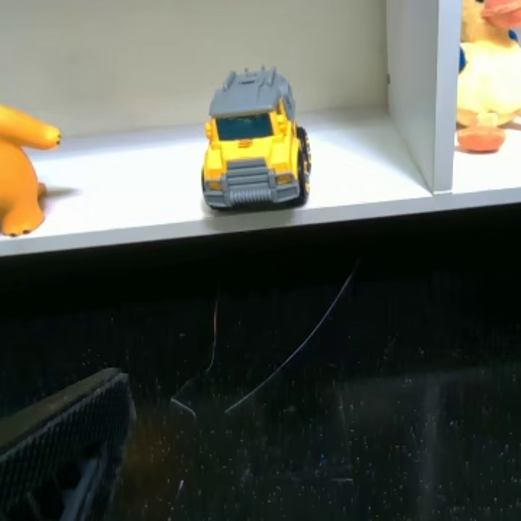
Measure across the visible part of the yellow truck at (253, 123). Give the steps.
Real span ≈ 7.8 cm
Edge pixels: (250, 72), (258, 205)
Apparent span = √((258 - 250)² + (205 - 72)²) = 133 px
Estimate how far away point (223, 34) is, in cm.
40.6
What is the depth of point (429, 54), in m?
0.275
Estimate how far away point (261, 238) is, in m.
0.453
